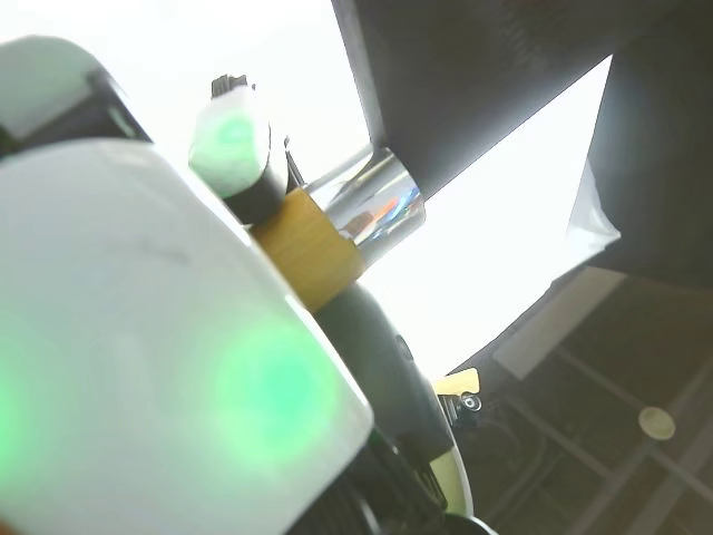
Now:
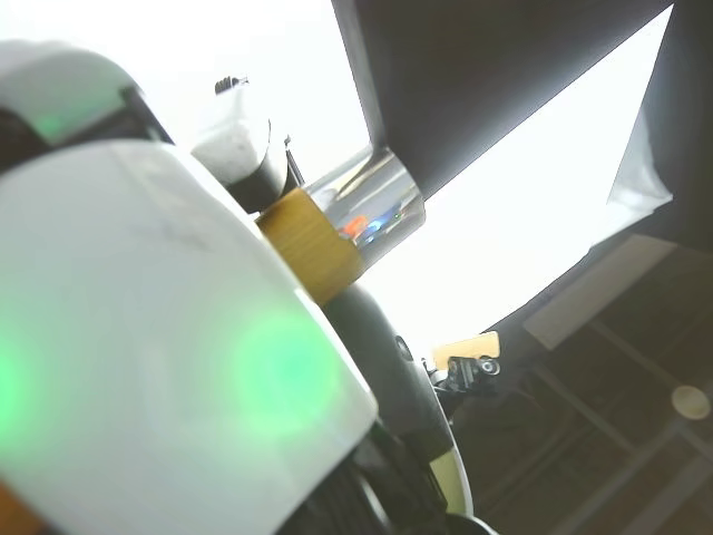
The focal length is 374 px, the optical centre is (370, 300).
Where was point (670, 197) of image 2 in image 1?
[618, 235]
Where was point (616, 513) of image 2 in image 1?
out of view
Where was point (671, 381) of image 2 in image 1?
[637, 404]
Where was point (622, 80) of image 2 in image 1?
[567, 136]
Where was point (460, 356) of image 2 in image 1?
[443, 393]
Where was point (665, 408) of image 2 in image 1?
[634, 430]
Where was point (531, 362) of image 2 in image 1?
[504, 393]
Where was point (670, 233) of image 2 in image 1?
[620, 265]
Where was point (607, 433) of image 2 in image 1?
[582, 459]
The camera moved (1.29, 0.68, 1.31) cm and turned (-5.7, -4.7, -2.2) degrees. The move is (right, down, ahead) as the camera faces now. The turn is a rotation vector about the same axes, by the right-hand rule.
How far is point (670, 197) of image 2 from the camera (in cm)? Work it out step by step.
Match in image 1: (618, 235)
Lens distortion: too large to triangulate
Depth ≈ 63.0 cm
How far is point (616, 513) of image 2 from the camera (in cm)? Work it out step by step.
Match in image 1: out of view, so can't triangulate
Depth ≈ 168.8 cm
